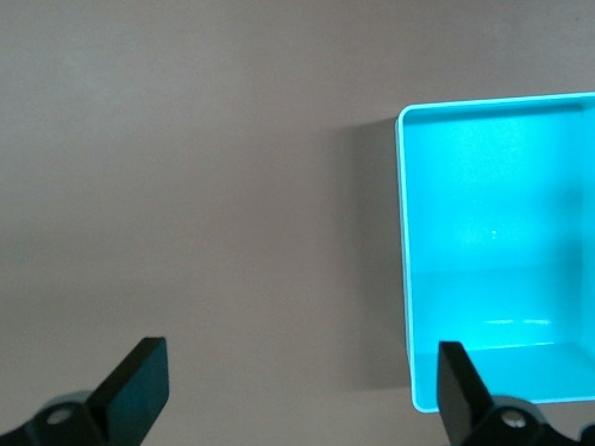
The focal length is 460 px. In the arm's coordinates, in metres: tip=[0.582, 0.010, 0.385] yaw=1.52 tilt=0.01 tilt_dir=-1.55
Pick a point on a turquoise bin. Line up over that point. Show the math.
Turquoise bin: pixel (523, 189)
Where the gripper would land: (328, 197)
Error right in the image ~ 0.227 m
Error up in the image ~ 0.007 m
Image right, in the arm's axes = (cos(yaw), sin(yaw)) = (cos(1.52), sin(1.52)) = (0.051, 0.999)
Image up, in the arm's axes = (-sin(yaw), cos(yaw)) = (-0.999, 0.051)
Move = error right * image right + error up * image up = 0.227 * (0.051, 0.999) + 0.007 * (-0.999, 0.051) = (0.005, 0.227) m
New position = tip + move = (0.582, 0.010) + (0.005, 0.227) = (0.587, 0.237) m
Distance to move = sqrt(0.005**2 + 0.227**2) = 0.227 m
Lined up before moving (within 0.02 m)? 0.227 >= 0.02, so no
